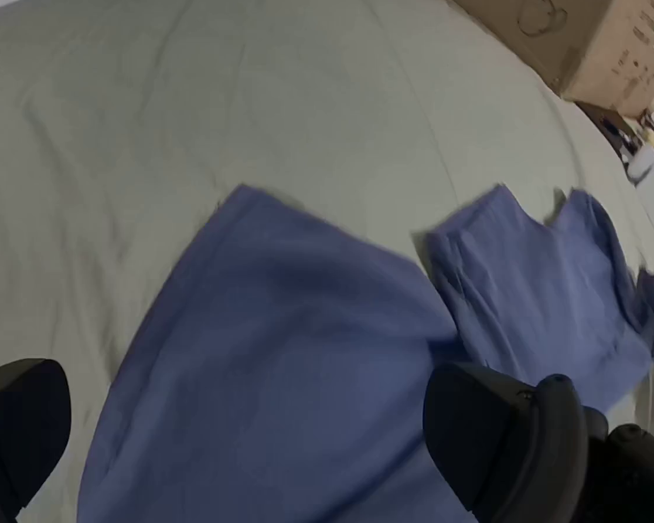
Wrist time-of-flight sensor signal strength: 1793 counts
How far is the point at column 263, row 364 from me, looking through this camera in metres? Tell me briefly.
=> Around 0.200 metres.
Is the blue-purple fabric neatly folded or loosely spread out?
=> It is loosely spread out, with some creases.
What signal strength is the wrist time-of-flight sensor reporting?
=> The wrist time-of-flight sensor is reporting a signal strength of 1793 counts.
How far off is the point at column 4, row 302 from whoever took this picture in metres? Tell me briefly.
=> Roughly 0.166 metres from the viewpoint.
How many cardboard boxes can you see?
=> There is one cardboard box in view.
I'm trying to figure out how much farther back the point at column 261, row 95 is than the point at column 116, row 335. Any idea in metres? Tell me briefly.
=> 0.133 metres.
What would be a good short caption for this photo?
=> Rumpled fabric beneath a robot's gripper
